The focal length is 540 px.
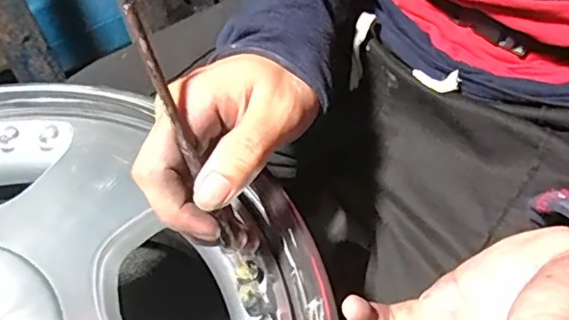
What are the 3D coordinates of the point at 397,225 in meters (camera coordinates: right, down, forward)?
(0.076, 0.044, 0.363)

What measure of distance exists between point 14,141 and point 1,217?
3.31 inches

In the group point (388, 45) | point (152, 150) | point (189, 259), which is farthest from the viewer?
point (189, 259)

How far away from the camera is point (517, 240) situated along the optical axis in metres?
0.272

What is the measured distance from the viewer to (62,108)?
421mm

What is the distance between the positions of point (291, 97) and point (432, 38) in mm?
144

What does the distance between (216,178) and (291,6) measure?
0.403 feet

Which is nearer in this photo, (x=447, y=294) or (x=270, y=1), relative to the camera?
(x=447, y=294)

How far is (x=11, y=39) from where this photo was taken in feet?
1.991

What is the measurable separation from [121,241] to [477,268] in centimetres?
21.0

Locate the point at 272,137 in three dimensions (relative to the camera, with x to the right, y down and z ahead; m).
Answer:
(-0.006, -0.011, 0.262)

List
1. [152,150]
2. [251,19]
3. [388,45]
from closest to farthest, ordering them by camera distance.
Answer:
[152,150] < [251,19] < [388,45]

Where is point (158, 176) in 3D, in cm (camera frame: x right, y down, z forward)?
(-5.7, 0.7, 25.3)

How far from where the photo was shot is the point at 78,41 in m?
0.780

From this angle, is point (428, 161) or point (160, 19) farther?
point (160, 19)

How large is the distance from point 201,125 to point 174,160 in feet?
0.074

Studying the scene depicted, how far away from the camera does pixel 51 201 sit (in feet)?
1.185

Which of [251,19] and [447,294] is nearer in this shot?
[447,294]

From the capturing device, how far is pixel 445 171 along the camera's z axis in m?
0.357

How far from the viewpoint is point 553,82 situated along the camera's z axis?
33.4 centimetres

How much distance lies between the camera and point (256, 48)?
0.976 feet

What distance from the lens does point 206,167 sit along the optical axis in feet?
0.850

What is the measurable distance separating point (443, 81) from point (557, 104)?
0.073m
